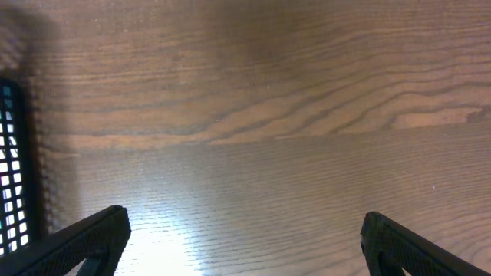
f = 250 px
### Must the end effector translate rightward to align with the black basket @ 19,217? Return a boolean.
false

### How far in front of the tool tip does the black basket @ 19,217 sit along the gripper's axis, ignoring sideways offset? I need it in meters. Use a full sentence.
Ignoring sideways offset, the black basket @ 19,217 is ahead of the fingertips along the gripper's axis by 0.114 m.

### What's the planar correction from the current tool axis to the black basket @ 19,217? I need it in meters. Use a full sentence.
Move the gripper 0.221 m to the left and 0.102 m down.

